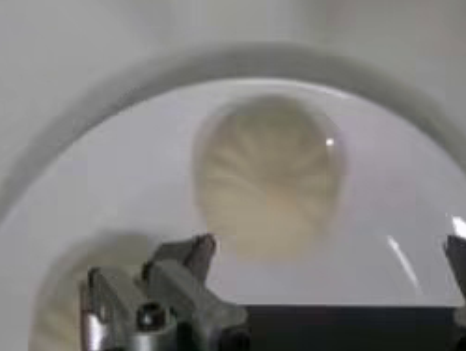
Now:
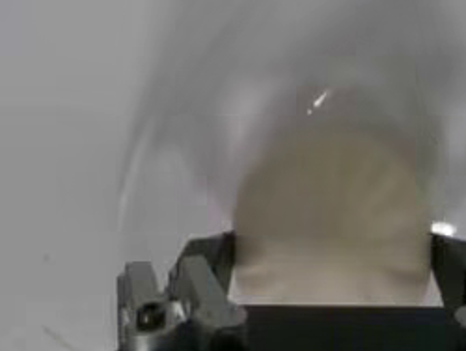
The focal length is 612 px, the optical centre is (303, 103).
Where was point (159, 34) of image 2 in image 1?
out of view
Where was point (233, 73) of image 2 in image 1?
[49, 214]
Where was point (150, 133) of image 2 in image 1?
out of view
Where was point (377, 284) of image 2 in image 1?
out of view
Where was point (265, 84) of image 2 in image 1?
[74, 220]
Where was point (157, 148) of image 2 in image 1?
out of view
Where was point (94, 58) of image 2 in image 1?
out of view
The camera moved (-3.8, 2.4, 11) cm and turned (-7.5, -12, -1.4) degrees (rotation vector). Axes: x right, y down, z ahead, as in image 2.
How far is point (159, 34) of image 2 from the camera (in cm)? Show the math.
Match in image 1: out of view, so can't triangulate
Estimated depth ≈ 25.6 cm
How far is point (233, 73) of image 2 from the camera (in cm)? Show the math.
Match in image 1: (49, 214)
Lens distortion: small
With the camera's turn undone = (49, 214) rotated by (7.5, 12, 1.4) degrees = (190, 124)
Shift in y = 124 - 73 = 51 px
Pixels from centre = 124 - 103 = 21 px
Depth = (focal length * move down - pixels from centre * move ahead) / shift = (612 * 2.4 - 21 * 11) / 51 = (1468.8 - 231) / 51 = 1237.8 / 51 = 24.3 cm
